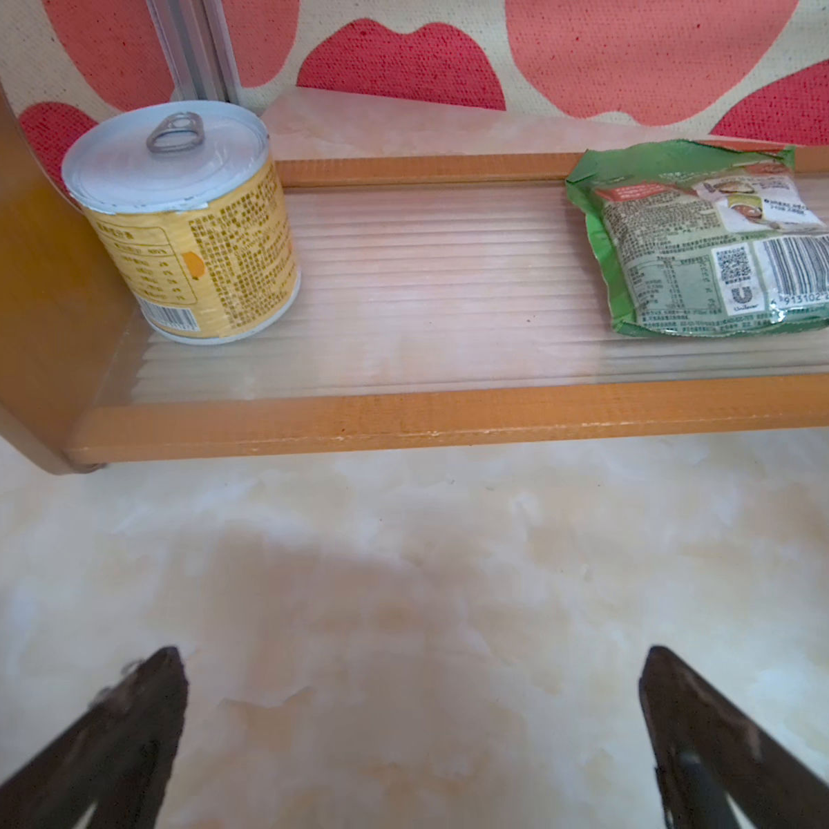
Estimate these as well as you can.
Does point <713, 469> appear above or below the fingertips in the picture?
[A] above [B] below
A
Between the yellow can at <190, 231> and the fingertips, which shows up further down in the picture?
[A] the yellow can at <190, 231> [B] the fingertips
B
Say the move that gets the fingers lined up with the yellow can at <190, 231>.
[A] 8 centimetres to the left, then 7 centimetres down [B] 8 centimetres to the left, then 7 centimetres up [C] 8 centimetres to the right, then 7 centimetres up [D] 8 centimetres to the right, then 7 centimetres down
B
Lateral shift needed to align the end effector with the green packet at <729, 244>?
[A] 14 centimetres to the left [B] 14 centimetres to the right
B
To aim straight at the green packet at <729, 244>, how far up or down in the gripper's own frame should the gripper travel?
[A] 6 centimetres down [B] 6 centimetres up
B
